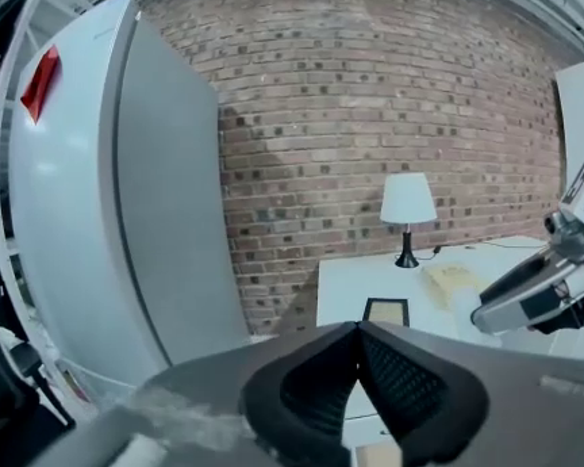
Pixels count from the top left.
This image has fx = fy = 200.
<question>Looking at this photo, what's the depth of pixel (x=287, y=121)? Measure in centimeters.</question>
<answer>Estimated at 78.4cm.</answer>
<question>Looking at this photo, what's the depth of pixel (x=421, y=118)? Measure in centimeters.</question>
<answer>Estimated at 69.6cm.</answer>
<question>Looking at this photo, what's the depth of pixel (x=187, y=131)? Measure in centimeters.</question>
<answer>Estimated at 56.6cm.</answer>
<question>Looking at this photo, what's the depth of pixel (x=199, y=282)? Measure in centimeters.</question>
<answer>Estimated at 62.6cm.</answer>
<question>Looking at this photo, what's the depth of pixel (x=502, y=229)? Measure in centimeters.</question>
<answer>Estimated at 74.3cm.</answer>
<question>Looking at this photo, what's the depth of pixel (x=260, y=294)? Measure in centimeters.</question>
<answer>Estimated at 97.4cm.</answer>
